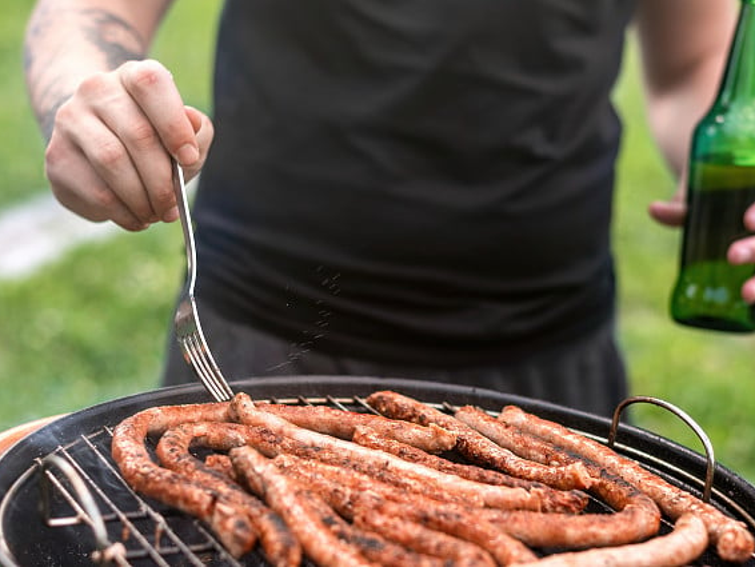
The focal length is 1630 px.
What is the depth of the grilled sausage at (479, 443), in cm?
87.3
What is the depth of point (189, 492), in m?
0.80
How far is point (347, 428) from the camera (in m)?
0.88
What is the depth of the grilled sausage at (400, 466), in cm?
84.0
